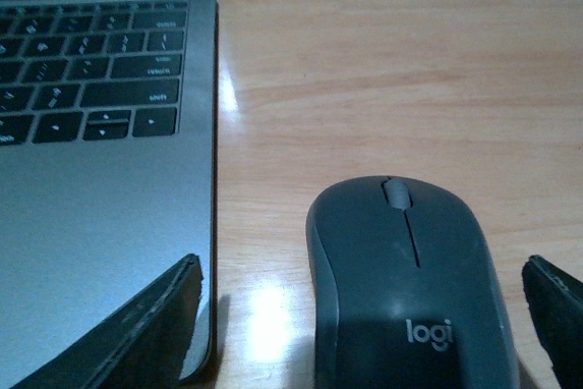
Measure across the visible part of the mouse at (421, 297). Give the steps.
Real size: about 5.2 cm
Edges: (315, 301), (501, 295)
Size in pixels = sqrt((501 - 315)^2 + (301 - 295)^2) = 186 px
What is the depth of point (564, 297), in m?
0.084
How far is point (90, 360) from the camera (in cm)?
6.5
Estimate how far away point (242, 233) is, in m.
0.155
